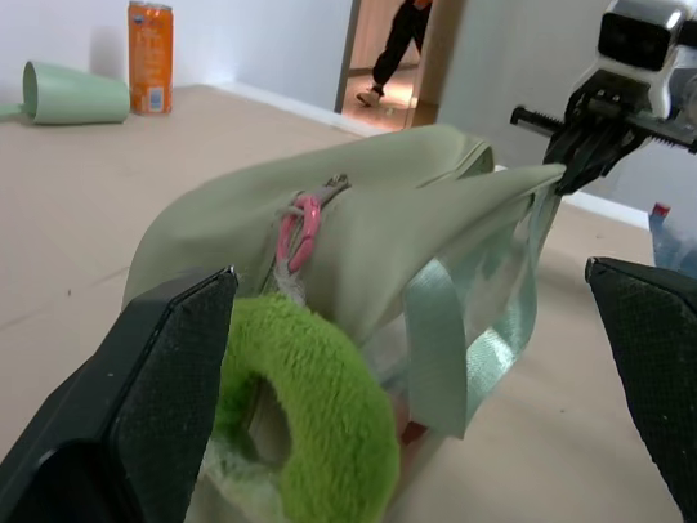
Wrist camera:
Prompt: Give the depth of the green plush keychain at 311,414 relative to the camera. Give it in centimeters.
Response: 10.9 centimetres.

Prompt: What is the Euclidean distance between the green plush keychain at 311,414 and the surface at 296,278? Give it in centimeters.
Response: 5.4 centimetres.

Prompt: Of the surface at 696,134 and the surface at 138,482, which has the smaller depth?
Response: The surface at 138,482.

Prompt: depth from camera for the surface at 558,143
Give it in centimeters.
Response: 33.0 centimetres.

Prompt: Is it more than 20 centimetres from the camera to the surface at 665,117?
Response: Yes.

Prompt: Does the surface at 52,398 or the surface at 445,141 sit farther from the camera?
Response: The surface at 445,141.

